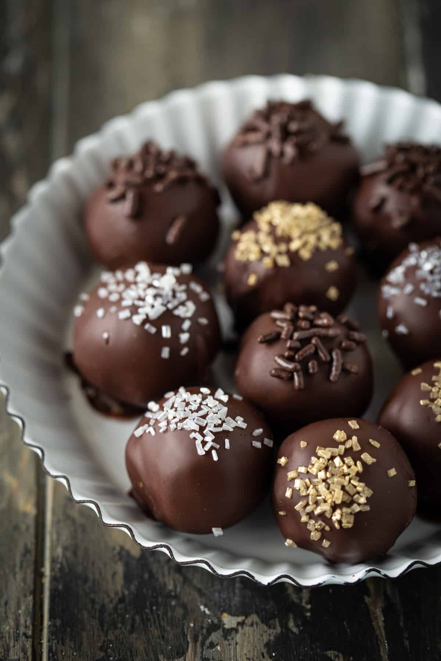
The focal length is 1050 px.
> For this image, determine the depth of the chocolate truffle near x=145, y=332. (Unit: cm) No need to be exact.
Approximately 23 centimeters.
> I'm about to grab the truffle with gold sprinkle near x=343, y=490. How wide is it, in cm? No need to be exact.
Approximately 3 centimeters.
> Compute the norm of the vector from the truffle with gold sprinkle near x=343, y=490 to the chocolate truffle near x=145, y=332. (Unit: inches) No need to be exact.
Approximately 2 inches.
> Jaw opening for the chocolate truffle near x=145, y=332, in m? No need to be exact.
Approximately 0.03 meters.
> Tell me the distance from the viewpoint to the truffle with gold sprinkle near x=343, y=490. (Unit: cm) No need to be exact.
Approximately 21 centimeters.
